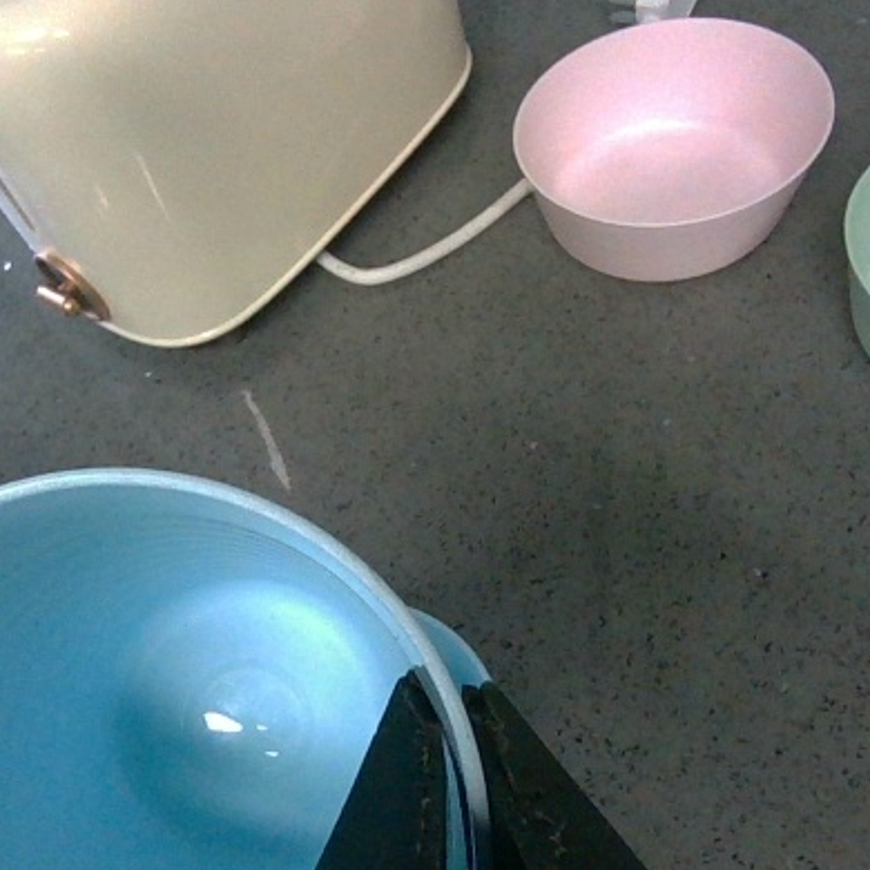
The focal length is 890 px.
I'm about to grab the pink bowl located at (674, 143). How wide is it, in cm? Use a full sentence. Answer: To grasp the pink bowl located at (674, 143), the gripper must open about 11.4 cm.
Is the pink bowl located at (674, 143) farther from the camera than the held cup located at (54, 781), or is it the other way around? Use a full sentence. Answer: Given the pink bowl located at (674, 143) and the held cup located at (54, 781), the farther one from the lens is the pink bowl.
